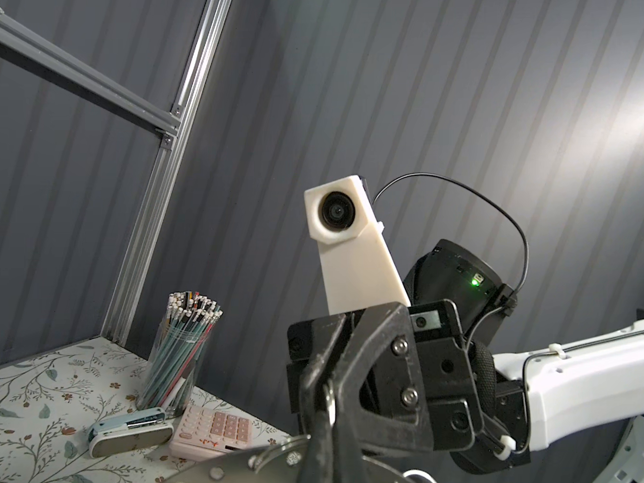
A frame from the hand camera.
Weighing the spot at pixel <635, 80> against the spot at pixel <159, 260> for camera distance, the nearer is the spot at pixel <635, 80>.
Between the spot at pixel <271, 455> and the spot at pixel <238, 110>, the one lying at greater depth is the spot at pixel <238, 110>.
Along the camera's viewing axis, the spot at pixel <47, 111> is 48.8 cm out.
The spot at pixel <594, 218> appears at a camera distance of 56.2 cm.
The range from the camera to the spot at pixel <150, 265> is 74.4 cm.
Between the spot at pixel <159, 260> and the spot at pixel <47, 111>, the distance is 33.5 cm.
